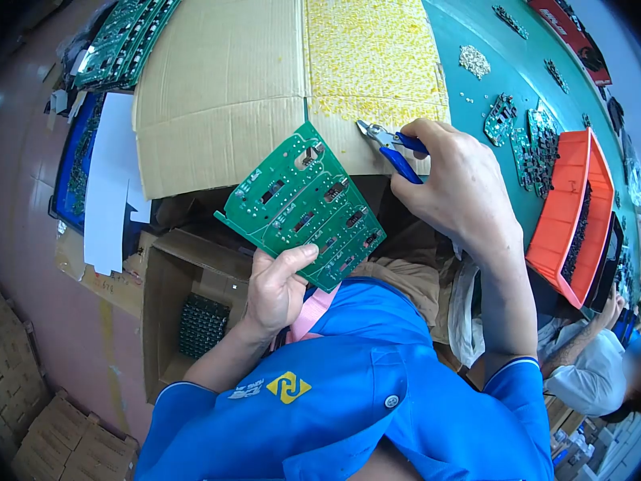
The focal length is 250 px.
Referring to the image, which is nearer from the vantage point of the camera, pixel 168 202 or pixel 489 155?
pixel 489 155

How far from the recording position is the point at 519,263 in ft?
0.52

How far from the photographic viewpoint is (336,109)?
23.6 centimetres

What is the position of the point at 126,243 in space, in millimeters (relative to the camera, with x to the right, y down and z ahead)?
(-537, -1, 525)

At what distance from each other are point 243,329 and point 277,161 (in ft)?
0.58

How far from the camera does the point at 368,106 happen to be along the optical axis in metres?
0.24

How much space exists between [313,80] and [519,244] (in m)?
0.26

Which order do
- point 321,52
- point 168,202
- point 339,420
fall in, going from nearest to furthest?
point 339,420
point 321,52
point 168,202

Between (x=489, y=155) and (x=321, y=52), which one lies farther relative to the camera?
(x=321, y=52)

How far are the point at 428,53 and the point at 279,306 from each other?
0.35 meters

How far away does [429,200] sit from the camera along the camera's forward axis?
0.18 m

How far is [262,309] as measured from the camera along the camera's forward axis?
0.22m

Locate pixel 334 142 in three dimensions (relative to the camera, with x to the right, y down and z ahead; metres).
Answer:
(0.015, -0.103, 0.244)

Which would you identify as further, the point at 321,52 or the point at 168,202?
the point at 168,202

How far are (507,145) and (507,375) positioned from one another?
307 millimetres

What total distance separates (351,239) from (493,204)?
166 mm

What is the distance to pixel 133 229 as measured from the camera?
555 mm

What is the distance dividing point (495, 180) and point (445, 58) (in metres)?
0.22

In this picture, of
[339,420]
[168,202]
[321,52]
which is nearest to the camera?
[339,420]

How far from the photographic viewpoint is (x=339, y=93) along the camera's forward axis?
232mm

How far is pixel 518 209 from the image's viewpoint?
28.8cm

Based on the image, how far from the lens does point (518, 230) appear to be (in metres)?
0.16

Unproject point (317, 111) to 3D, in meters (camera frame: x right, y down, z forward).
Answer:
(-0.003, -0.136, 0.235)
